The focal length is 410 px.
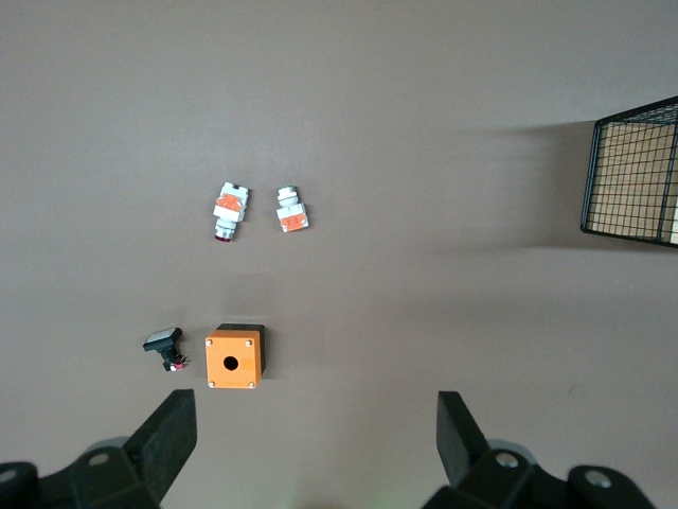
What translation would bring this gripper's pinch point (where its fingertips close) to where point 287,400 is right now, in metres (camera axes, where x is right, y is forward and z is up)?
(-0.079, 0.502, -0.167)

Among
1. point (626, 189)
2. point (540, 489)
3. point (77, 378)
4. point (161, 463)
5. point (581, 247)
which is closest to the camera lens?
point (540, 489)

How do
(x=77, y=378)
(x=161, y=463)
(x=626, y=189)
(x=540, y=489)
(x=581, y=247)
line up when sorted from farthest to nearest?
(x=77, y=378)
(x=581, y=247)
(x=626, y=189)
(x=161, y=463)
(x=540, y=489)

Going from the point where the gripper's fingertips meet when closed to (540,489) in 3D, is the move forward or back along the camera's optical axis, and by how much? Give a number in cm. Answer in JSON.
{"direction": "back", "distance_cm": 6.4}

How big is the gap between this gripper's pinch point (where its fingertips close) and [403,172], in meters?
0.48

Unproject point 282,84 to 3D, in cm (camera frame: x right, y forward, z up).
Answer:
(-8.6, 58.4, 24.9)

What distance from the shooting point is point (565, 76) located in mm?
567

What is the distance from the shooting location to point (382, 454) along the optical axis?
0.68m

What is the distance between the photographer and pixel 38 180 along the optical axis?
2.039ft

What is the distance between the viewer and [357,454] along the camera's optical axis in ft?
2.23

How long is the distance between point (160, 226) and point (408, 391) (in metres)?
0.47

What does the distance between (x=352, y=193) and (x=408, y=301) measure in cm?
18.5

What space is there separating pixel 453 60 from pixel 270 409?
59.9cm

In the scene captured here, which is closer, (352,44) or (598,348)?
(352,44)

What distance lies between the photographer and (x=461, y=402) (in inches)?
5.59

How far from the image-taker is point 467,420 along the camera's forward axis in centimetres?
12.8

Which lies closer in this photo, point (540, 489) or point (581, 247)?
point (540, 489)

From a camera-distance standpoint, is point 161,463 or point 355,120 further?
point 355,120

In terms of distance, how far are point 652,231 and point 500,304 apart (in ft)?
0.72

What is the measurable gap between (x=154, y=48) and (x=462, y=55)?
1.434ft

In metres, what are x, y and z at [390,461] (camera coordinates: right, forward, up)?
(0.080, 0.678, -0.336)

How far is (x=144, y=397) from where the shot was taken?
26.63 inches

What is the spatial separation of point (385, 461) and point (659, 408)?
44.2cm

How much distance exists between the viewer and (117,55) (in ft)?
1.92

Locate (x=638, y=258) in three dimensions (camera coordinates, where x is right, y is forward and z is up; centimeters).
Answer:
(43.9, 60.4, 0.1)

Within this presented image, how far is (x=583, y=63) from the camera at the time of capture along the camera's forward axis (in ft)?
1.85

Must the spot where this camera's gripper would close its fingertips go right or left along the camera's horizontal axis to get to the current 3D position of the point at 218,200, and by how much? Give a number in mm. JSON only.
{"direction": "left", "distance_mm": 168}
